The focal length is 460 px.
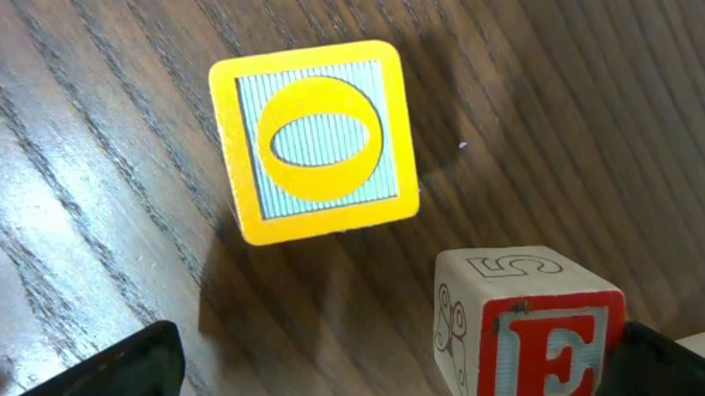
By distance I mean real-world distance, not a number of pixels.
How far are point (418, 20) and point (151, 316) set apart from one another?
8.9 centimetres

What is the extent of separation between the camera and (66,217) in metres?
0.102

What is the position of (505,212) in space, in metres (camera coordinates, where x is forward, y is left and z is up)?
(0.110, -0.038, -0.003)

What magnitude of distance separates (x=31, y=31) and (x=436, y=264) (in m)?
0.098

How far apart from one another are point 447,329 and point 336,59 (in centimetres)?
6.4

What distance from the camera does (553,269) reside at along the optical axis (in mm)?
95

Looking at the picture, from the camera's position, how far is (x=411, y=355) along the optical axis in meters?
0.115

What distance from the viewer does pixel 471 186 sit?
108mm

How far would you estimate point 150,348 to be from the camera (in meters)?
0.091

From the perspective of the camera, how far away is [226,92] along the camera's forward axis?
2.78 inches

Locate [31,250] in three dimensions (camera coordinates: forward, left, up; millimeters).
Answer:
(102, 67, -11)

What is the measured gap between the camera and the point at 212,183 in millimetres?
103

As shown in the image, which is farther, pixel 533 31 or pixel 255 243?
pixel 533 31

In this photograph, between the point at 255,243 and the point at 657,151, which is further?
the point at 657,151

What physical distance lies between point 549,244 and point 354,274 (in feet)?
0.164

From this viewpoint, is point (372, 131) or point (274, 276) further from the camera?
point (274, 276)

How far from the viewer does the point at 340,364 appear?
11.4 centimetres

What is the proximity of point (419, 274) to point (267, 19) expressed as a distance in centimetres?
6.7

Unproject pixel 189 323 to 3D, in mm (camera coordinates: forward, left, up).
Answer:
(109, 37, -29)

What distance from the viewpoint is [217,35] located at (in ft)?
0.319
